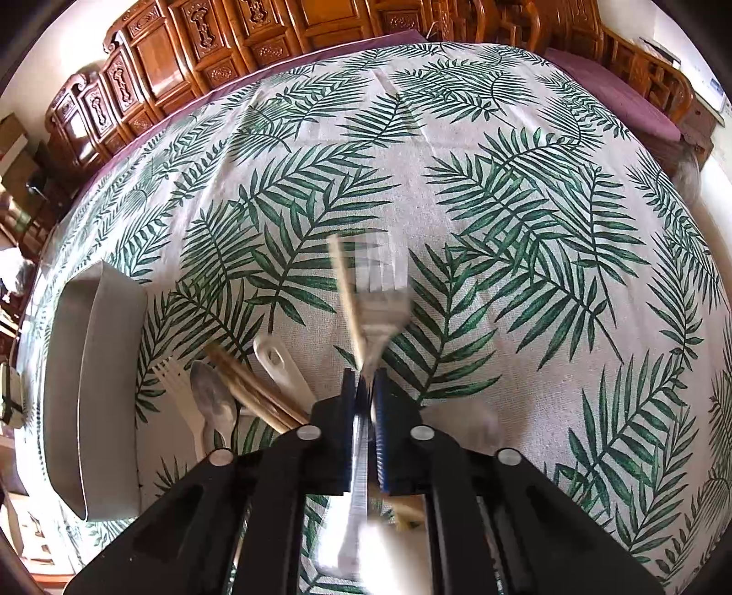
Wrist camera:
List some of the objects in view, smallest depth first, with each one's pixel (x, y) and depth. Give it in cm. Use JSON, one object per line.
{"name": "wooden chopstick", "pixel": [241, 392], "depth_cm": 14.0}
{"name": "metal spoon", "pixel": [216, 403], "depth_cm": 14.6}
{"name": "white plastic utensil", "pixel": [272, 354], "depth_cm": 15.0}
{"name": "wooden chopstick", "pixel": [217, 354], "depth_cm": 15.4}
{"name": "beige plastic fork", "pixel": [173, 376], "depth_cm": 15.9}
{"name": "wooden chopstick", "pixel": [343, 276], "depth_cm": 16.2}

